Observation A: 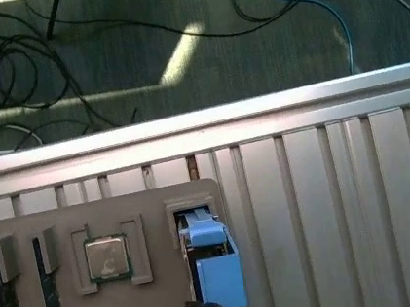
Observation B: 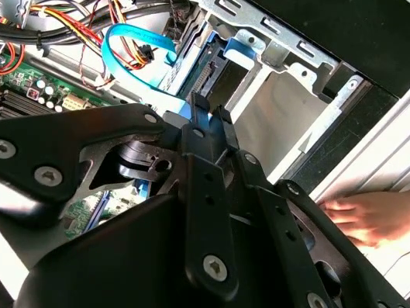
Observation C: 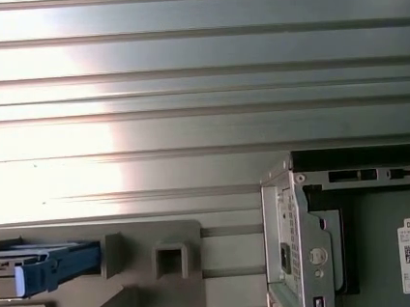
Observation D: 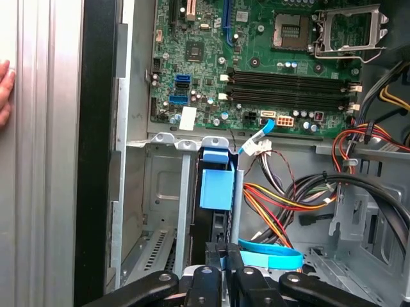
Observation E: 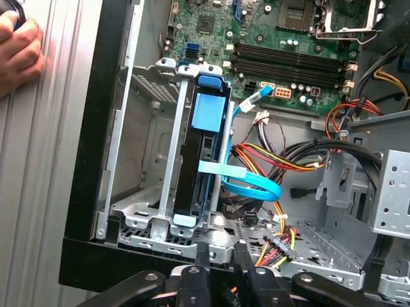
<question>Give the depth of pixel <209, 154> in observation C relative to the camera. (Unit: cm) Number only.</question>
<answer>37.9</answer>
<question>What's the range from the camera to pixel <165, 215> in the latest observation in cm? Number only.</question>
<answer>19.4</answer>
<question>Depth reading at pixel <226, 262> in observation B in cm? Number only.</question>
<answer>6.8</answer>
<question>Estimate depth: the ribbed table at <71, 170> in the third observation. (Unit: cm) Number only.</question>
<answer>38.4</answer>
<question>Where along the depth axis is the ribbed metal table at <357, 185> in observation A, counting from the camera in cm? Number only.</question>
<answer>35.2</answer>
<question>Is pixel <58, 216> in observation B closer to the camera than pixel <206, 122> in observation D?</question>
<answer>yep</answer>
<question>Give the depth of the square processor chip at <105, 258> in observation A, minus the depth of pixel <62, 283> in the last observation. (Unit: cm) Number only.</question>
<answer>13.4</answer>
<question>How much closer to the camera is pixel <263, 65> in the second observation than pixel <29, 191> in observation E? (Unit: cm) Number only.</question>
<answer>19.2</answer>
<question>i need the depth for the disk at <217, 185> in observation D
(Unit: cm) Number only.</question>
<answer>16.8</answer>
